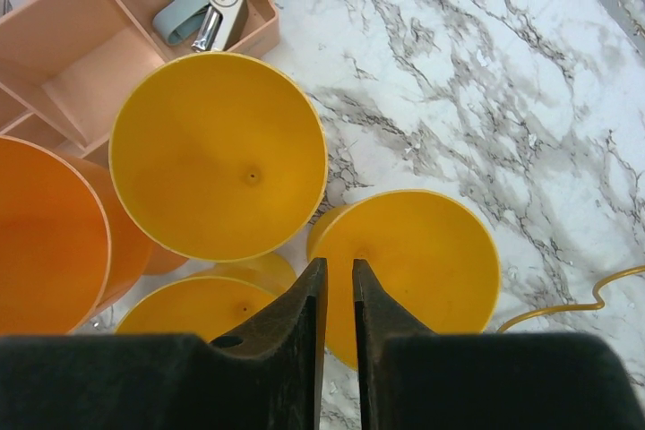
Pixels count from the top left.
TCP to the peach organizer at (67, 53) along tool axis: 0.16 meters.
L/R of the peach organizer w.r.t. gripper: Left.
